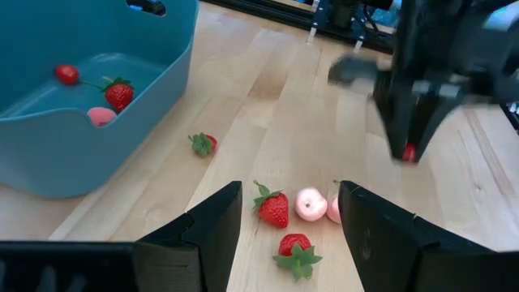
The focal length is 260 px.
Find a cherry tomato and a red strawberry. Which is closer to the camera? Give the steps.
Cherry tomato: at (67, 73), depth ≈ 33.6 cm
Red strawberry: at (204, 141), depth ≈ 30.6 cm
Compare the depths: 30.6 < 33.6
Closer: red strawberry
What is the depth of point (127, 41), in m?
0.392
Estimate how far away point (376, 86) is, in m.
0.260
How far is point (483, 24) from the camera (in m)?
0.199
